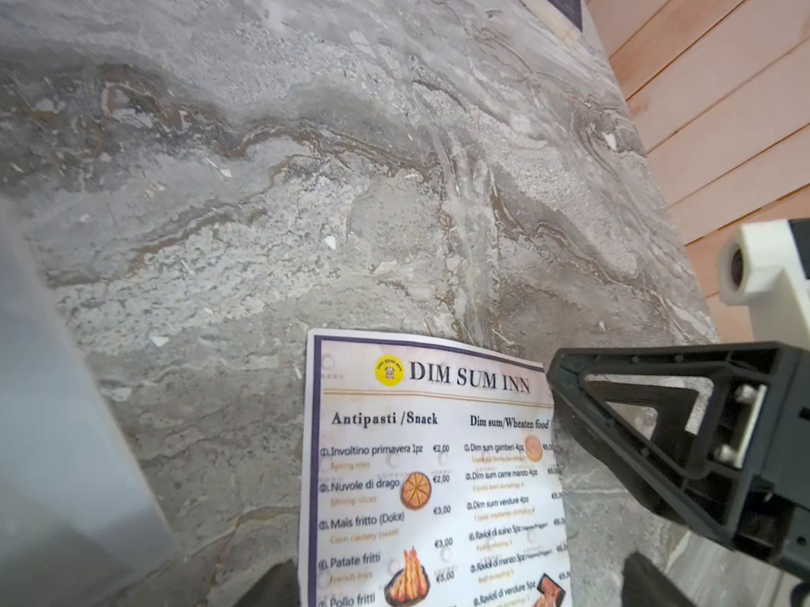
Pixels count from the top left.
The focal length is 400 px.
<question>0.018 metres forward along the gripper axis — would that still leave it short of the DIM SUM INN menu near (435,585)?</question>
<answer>Yes.</answer>
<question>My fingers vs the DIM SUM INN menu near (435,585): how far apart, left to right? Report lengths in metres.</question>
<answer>0.010 to the left</answer>
